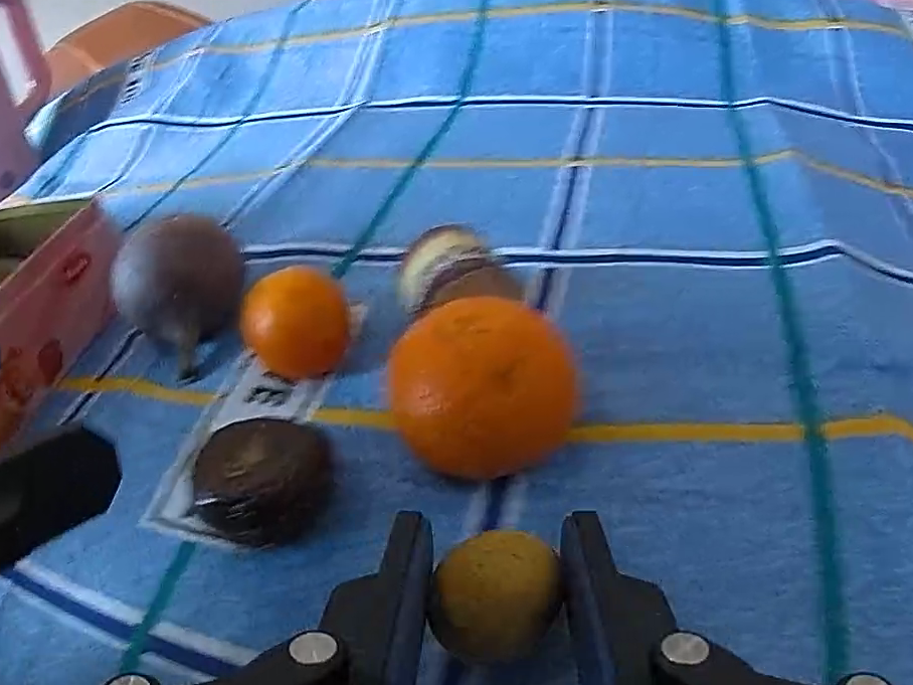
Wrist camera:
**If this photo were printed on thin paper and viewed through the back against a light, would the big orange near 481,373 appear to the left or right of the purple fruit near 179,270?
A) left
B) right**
A)

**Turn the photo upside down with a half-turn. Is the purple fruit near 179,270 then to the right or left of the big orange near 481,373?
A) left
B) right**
B)

